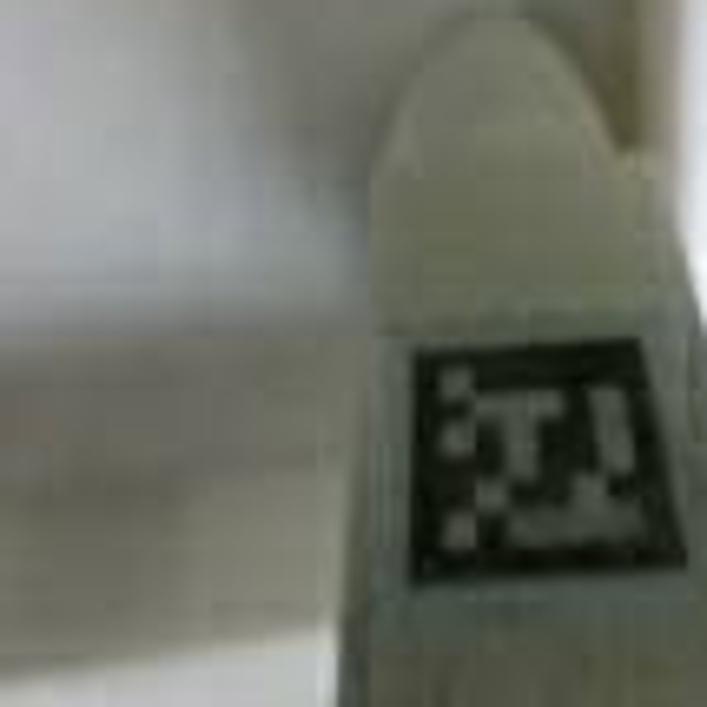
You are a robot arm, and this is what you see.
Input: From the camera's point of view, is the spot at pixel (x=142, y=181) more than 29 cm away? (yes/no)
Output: No
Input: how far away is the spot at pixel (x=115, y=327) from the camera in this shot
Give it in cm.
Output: 15.0 cm
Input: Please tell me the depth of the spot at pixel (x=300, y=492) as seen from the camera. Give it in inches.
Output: 6.0 in
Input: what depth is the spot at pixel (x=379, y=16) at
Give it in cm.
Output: 13.9 cm
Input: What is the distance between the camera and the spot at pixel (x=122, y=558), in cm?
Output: 15.4 cm
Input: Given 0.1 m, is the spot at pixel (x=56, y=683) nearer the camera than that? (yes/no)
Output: No
